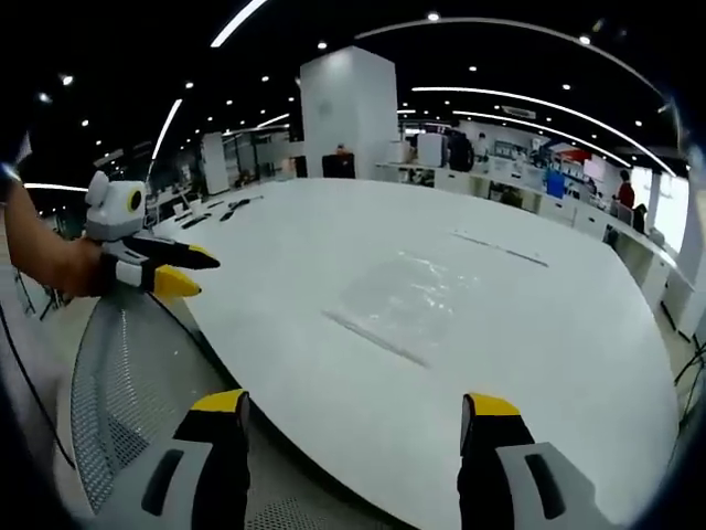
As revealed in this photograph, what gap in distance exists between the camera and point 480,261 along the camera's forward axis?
0.443m

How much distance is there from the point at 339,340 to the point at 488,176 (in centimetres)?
244.0

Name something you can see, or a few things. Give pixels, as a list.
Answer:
- mesh chair (132,388)

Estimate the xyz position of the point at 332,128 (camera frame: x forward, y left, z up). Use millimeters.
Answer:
(2582, 287, 2037)

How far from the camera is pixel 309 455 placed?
0.162m

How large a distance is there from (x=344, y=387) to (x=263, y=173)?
6.486 m

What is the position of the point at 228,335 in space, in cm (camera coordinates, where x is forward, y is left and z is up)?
(29.4, 17.9, -7.5)

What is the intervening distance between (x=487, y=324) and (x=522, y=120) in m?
6.996

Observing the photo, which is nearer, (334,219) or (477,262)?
(477,262)

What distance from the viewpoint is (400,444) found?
0.556ft

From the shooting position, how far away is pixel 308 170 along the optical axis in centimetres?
310.7

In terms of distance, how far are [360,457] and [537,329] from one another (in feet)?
0.989

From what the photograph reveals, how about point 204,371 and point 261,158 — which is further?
point 261,158

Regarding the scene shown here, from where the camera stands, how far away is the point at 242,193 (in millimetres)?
1359

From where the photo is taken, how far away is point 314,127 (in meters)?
2.734

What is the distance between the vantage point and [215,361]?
0.840 ft

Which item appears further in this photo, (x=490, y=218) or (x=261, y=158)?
(x=261, y=158)

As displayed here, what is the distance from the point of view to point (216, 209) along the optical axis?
104.9cm
